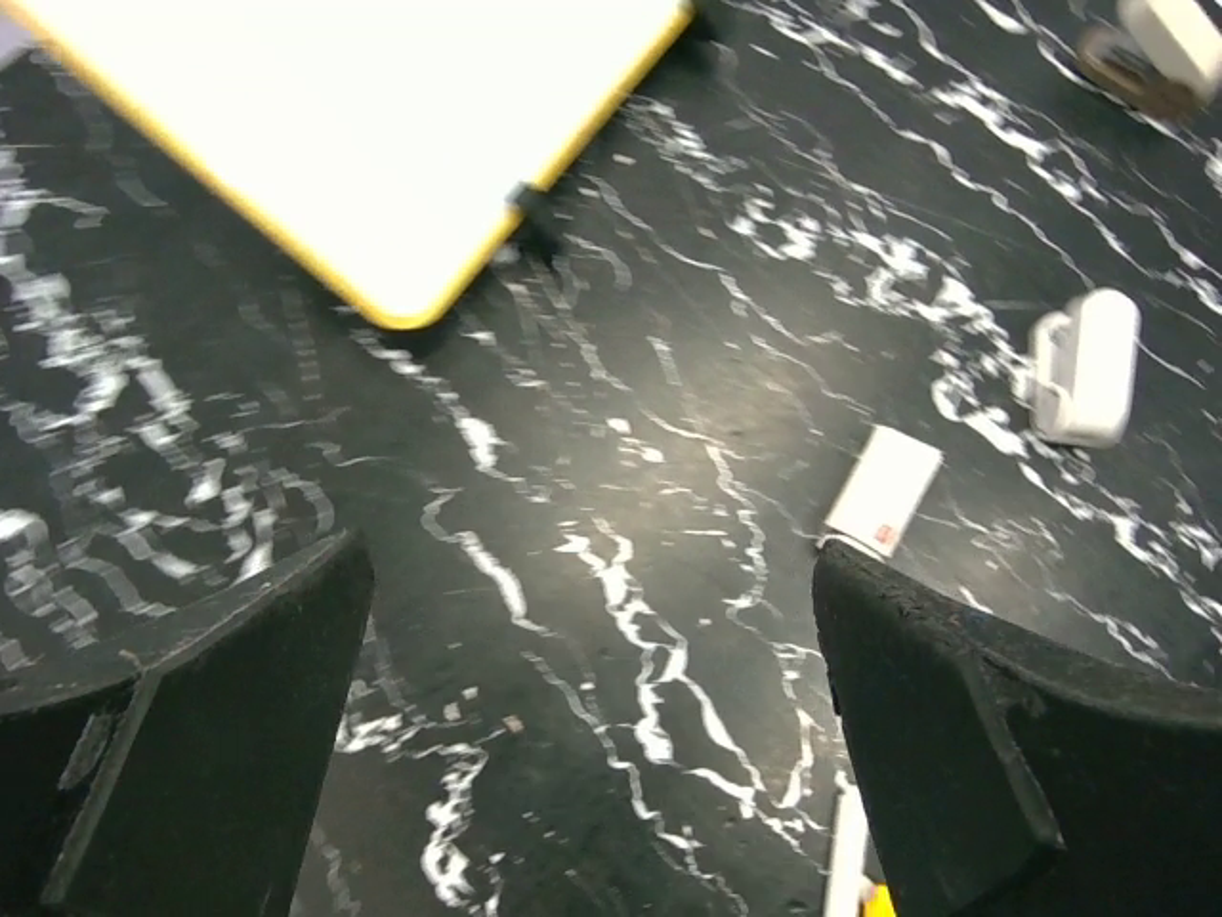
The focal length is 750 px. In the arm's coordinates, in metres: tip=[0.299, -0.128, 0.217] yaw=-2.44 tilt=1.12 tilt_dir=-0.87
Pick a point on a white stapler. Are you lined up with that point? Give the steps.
White stapler: pixel (1083, 344)
Where the gripper would land, going straight down: (596, 612)
Offset right in the picture ≈ 0.216 m
Offset up in the picture ≈ 0.115 m
Picture right, in the arm's axes = (cos(yaw), sin(yaw)) = (cos(-2.44), sin(-2.44)) = (-0.764, -0.645)
Picture up, in the arm's axes = (-sin(yaw), cos(yaw)) = (0.645, -0.764)
Move = offset right × picture right + offset up × picture up = 0.216 × (-0.764, -0.645) + 0.115 × (0.645, -0.764) = (-0.091, -0.227) m
New position = tip + move = (0.299, -0.128) + (-0.091, -0.227) = (0.208, -0.355) m
Distance to move = √((-0.091)² + (-0.227)²) = 0.245 m
Lined up (within 0.02 m)? 0.245 ≥ 0.02, so no
